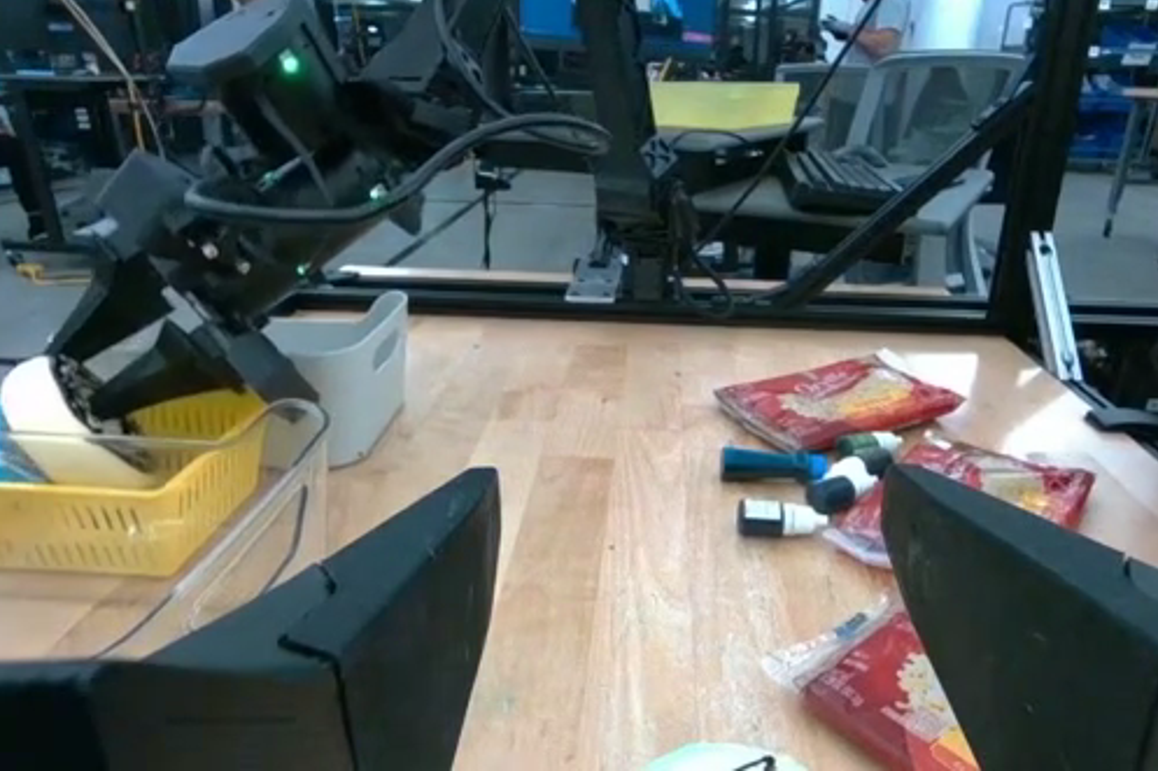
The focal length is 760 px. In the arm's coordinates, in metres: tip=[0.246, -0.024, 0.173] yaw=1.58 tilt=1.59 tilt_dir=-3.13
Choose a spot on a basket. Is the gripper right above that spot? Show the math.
Basket: at (101, 481)
Where the gripper would land: below the image
Gap right in the image ≈ -0.265 m
Gap up in the image ≈ 0.234 m
Image right, in the arm's axes = (cos(yaw), sin(yaw)) = (cos(1.58), sin(1.58)) = (-0.009, 1.000)
Image up, in the arm's axes = (-sin(yaw), cos(yaw)) = (-1.000, -0.009)
Move = gap right · image right + gap up · image up = -0.265 · (-0.009, 1.000) + 0.234 · (-1.000, -0.009) = (-0.232, -0.267) m
Target = tip + move = (0.246, -0.024) + (-0.232, -0.267) = (0.014, -0.291) m
Length of the move = √((-0.232)² + (-0.267)²) = 0.354 m
Lined up (within 0.02 m)? 0.354 ≥ 0.02, so no
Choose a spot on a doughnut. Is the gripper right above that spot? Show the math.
Doughnut: at (45, 399)
Where the gripper would land: below the image
Gap right in the image ≈ -0.290 m
Gap up in the image ≈ 0.243 m
Image right, in the arm's axes = (cos(yaw), sin(yaw)) = (cos(1.58), sin(1.58)) = (-0.009, 1.000)
Image up, in the arm's axes = (-sin(yaw), cos(yaw)) = (-1.000, -0.009)
Move = gap right · image right + gap up · image up = -0.290 · (-0.009, 1.000) + 0.243 · (-1.000, -0.009) = (-0.240, -0.292) m
Target = tip + move = (0.246, -0.024) + (-0.240, -0.292) = (0.006, -0.316) m
Length of the move = √((-0.240)² + (-0.292)²) = 0.378 m
Lined up (within 0.02 m)? 0.378 ≥ 0.02, so no
